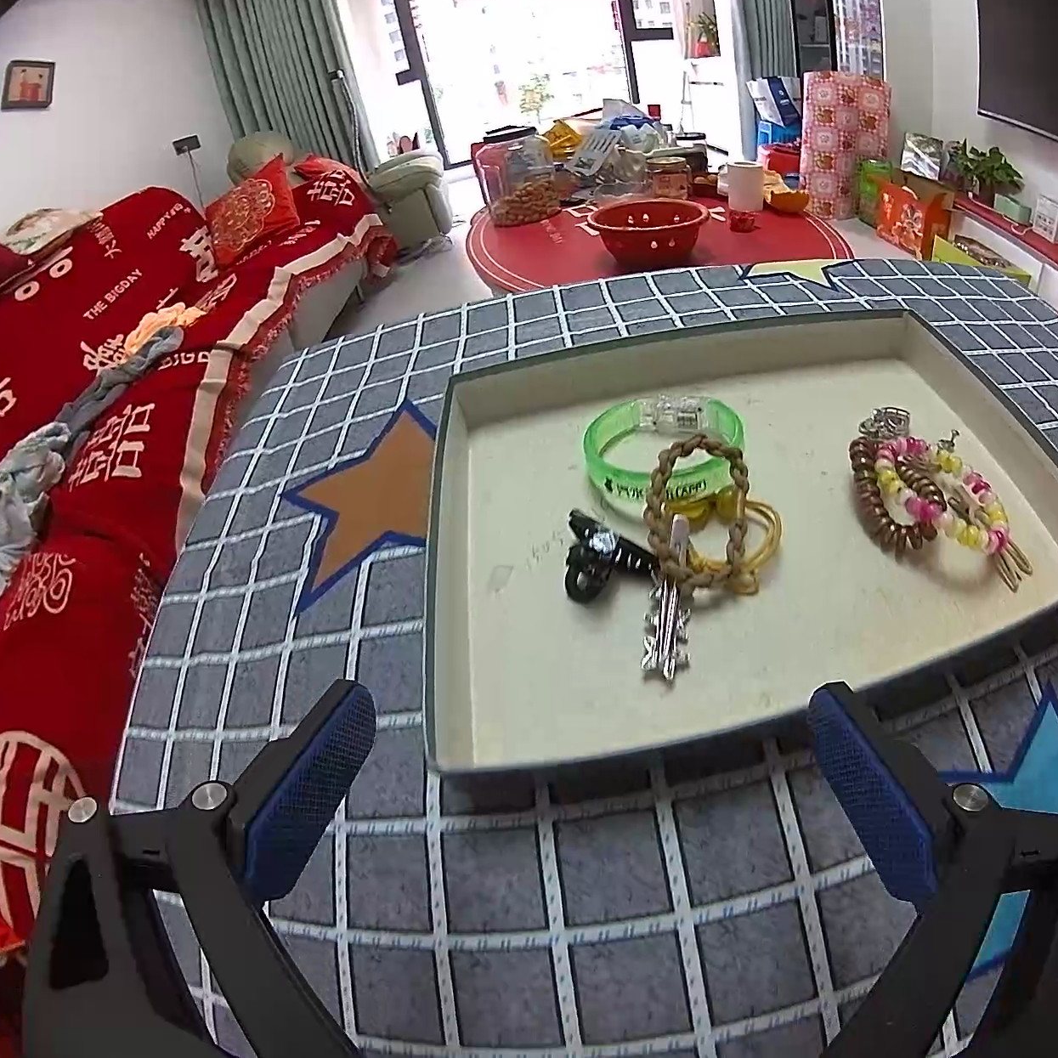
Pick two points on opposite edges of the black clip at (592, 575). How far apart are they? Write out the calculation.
True size ~ 3.0 cm
Endpoints: (578, 601), (617, 535)
Size in the image = sqrt((617 - 578)**2 + (601 - 535)**2) = 77 px
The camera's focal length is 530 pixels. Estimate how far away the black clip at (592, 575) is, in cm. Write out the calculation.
Distance = focal length * true size / size in the image = 530 * 3.0 / 77 = 20.6 cm
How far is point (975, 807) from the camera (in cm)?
5.7
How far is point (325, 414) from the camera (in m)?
0.343
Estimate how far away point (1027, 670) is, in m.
0.154
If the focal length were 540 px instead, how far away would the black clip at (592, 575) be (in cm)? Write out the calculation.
Distance = focal length * true size / size in the image = 540 * 3.0 / 77 = 21.0 cm
